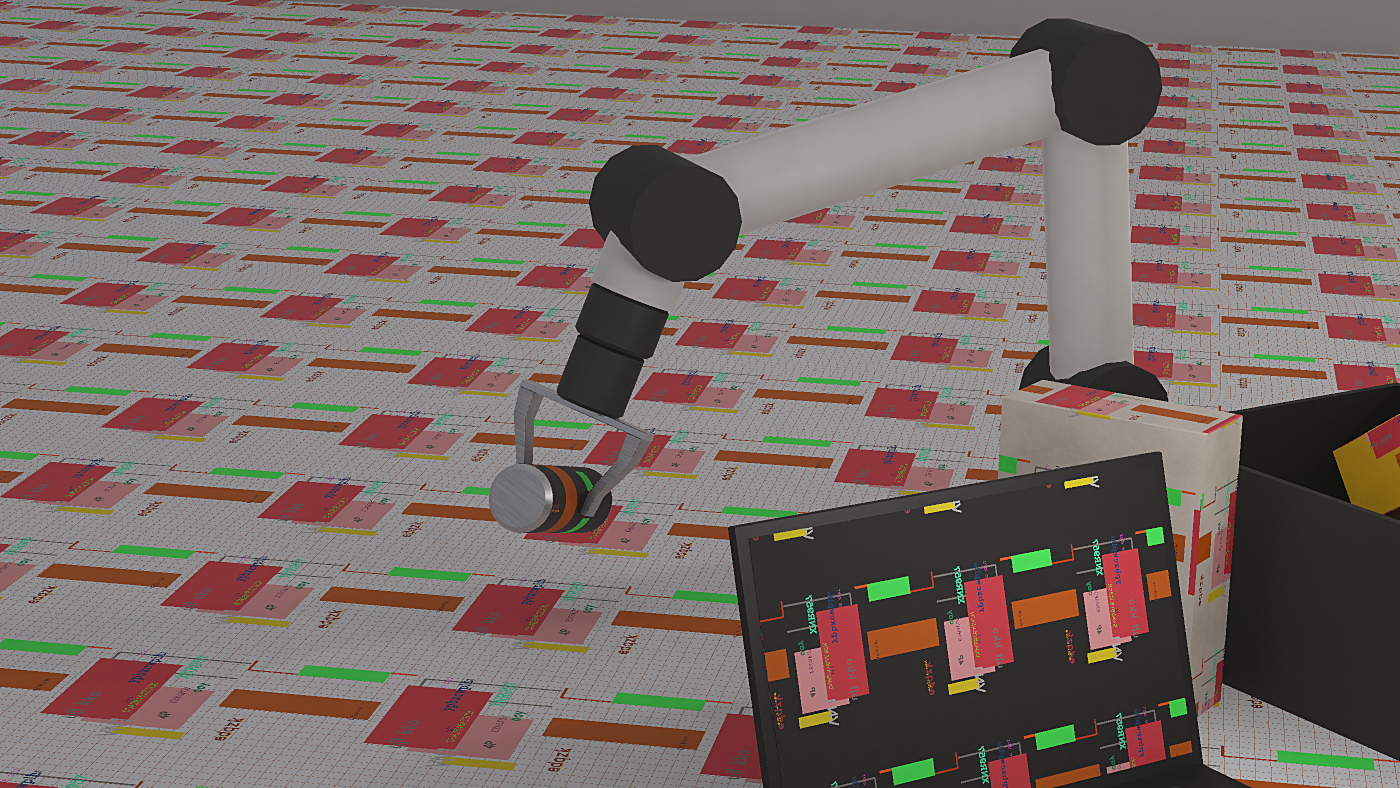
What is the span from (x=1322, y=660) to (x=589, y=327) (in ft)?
1.987

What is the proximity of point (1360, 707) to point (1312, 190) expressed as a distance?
2.211 m

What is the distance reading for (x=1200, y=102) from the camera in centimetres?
490.7

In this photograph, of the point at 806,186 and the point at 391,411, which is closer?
the point at 806,186

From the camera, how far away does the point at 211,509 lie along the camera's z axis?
2487 millimetres

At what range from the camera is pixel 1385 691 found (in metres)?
1.991

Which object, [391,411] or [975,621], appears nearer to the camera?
[975,621]

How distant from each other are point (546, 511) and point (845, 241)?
1592 mm

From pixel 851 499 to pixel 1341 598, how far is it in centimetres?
63.9

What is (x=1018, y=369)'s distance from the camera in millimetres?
3047

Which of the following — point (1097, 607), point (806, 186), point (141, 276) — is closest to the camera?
point (1097, 607)

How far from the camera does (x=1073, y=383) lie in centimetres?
232.6

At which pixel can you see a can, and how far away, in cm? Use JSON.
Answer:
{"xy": [545, 499], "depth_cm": 214.4}

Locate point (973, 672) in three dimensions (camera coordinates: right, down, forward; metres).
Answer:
(0.179, 0.182, 1.843)

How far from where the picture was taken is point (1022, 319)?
3276 millimetres

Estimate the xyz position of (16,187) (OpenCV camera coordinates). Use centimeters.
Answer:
(-94.5, -28.5, 389.1)

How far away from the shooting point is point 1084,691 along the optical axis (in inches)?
74.48

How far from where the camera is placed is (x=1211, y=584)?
80.26 inches
